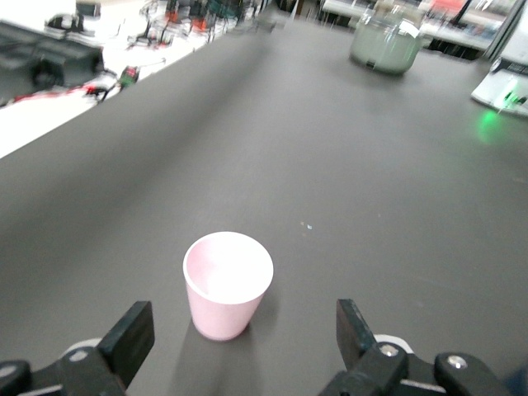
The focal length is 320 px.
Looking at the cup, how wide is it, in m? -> 0.071 m
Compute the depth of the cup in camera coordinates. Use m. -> 0.313 m
